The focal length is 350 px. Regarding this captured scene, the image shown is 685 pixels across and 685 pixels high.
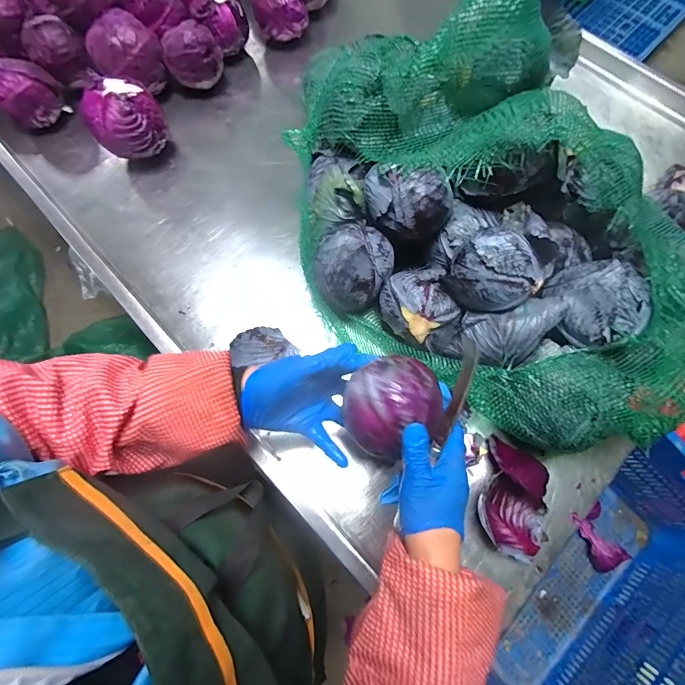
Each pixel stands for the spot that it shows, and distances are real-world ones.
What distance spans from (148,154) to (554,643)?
51.60 inches

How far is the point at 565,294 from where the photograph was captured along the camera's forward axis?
0.435m

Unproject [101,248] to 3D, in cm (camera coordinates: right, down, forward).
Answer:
(-42.2, -16.5, 61.4)

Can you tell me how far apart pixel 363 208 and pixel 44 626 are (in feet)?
1.642

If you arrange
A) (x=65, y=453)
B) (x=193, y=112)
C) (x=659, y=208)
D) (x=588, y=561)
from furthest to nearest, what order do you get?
(x=588, y=561) > (x=193, y=112) > (x=659, y=208) > (x=65, y=453)

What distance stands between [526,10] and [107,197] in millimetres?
718

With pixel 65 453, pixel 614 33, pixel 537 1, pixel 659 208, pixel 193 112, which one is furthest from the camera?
pixel 614 33

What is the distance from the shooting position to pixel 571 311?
1.406 ft

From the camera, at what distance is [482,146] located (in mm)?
439

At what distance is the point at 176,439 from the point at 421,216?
0.386 m

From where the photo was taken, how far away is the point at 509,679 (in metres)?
0.744

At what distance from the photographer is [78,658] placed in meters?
0.153

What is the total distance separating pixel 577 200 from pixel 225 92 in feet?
2.430

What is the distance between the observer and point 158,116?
62.0 cm

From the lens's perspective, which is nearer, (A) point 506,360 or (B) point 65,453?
(B) point 65,453

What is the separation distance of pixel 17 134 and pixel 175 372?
764 millimetres

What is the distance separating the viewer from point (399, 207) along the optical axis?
459mm

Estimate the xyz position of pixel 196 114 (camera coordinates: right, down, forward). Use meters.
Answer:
(-0.308, -0.482, 0.739)

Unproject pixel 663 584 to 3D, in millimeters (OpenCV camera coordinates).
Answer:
(671, 506, 731)

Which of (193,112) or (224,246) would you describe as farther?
(193,112)

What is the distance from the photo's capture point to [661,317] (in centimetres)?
39.8

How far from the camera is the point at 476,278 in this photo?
1.397 ft

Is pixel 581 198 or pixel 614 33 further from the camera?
pixel 614 33
